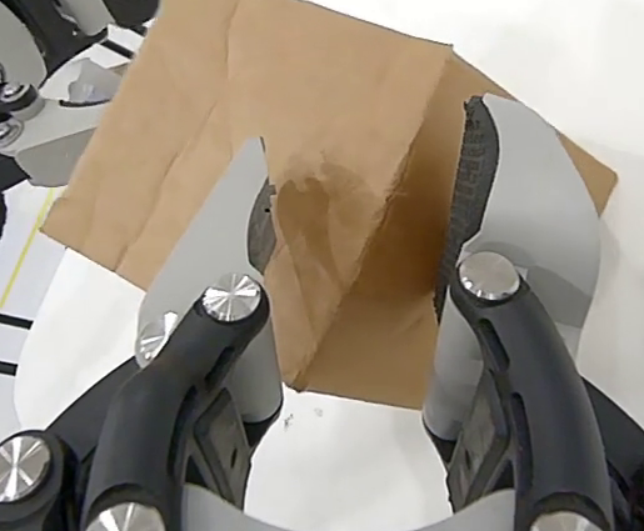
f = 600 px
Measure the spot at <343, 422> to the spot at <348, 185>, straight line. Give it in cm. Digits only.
12.9

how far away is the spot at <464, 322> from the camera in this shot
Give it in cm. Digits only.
8.6

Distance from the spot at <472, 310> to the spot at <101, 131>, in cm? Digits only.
11.6

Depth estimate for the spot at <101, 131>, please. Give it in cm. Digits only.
15.9

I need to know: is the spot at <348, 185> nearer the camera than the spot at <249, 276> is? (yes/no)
no

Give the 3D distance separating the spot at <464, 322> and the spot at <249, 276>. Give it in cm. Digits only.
3.3

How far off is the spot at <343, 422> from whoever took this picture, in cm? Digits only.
23.1

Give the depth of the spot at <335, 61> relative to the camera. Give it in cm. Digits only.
12.7

